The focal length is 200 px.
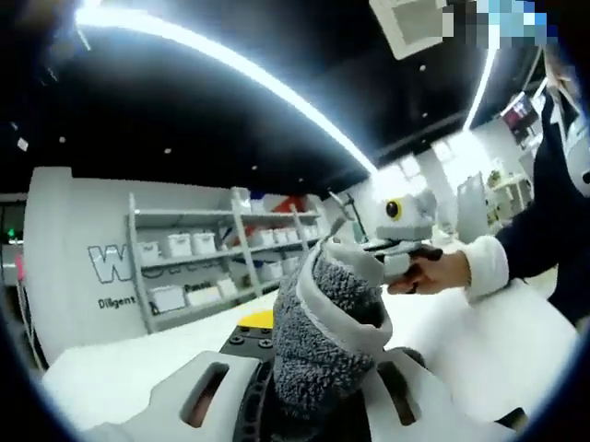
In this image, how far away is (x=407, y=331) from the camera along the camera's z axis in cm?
25.1

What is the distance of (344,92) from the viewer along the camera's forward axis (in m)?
2.392

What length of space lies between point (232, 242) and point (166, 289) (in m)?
1.517

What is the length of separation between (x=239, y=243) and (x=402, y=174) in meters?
5.165

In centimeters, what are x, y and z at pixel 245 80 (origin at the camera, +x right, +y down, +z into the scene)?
(-56.8, -152.3, 167.3)

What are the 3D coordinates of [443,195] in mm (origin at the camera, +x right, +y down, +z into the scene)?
(4418, -761, 4697)

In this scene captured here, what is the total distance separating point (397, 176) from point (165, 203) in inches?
239.60

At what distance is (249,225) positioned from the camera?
351.1 centimetres

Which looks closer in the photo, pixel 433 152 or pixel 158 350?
pixel 158 350

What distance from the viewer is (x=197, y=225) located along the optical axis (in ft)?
8.574

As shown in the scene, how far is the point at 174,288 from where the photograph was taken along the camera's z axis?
1803 mm

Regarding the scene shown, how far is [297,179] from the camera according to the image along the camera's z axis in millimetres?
4663

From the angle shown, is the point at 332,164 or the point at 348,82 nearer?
the point at 348,82

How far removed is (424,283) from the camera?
0.765 ft

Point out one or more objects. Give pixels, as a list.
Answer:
- grey towel (323, 331)
- white table (112, 378)
- grey shelf rack (212, 258)

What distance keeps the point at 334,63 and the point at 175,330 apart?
2875mm

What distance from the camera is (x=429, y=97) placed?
105.38 inches

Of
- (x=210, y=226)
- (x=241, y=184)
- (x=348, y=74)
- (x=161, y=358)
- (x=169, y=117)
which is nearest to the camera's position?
(x=161, y=358)
